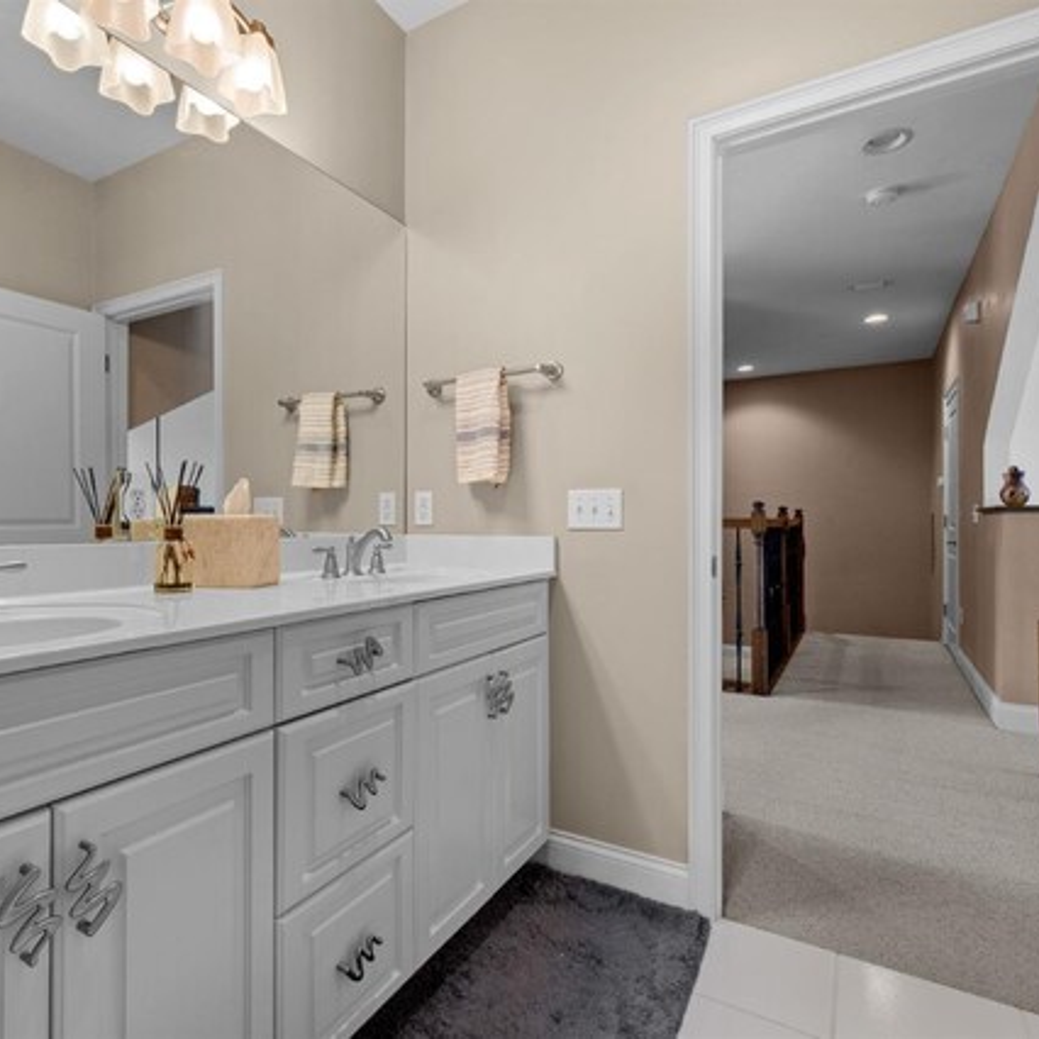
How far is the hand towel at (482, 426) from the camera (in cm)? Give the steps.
Edges: (483, 368), (483, 484)
Real span: about 32.8 cm
Span in the image = 484 - 368 = 116 px
Focal length: about 730 px
Depth = focal length * real span / span in the image = 730 * 32.8 / 116 = 206.4 cm
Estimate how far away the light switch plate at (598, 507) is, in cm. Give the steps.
Edges: (566, 509), (622, 509)
Real span: about 15.2 cm
Span in the image = 622 - 566 = 56 px
Depth = focal length * real span / span in the image = 730 * 15.2 / 56 = 198.1 cm
